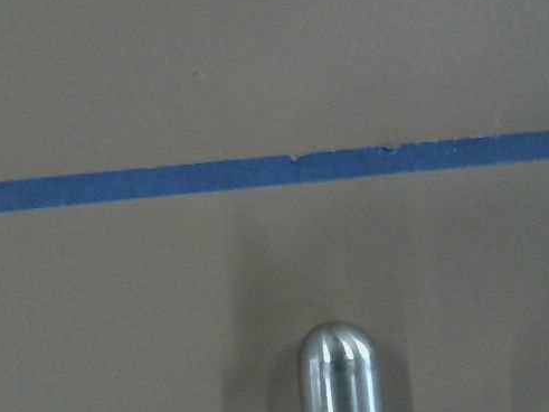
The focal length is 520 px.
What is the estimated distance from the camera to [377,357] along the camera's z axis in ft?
0.555

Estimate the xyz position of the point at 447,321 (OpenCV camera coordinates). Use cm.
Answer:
(5.8, 3.9, 17.1)

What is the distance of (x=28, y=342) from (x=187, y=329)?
50 mm

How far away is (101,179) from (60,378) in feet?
0.214

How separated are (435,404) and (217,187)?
0.334 ft

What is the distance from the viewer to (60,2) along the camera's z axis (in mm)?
169

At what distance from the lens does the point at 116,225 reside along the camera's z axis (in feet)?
0.551

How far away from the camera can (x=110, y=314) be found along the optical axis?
0.549 feet

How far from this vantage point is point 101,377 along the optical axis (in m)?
0.167

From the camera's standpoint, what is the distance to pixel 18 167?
0.167 metres

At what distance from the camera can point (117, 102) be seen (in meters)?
0.169

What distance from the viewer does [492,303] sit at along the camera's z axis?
0.172m

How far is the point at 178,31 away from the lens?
17.0cm

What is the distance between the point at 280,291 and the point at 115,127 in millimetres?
75

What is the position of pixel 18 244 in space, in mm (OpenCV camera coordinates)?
(-82, 12, 167)

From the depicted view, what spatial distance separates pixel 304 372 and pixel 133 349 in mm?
56

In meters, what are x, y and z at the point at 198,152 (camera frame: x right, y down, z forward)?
(-0.025, -0.017, 0.170)

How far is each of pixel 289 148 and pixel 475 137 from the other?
0.063 m
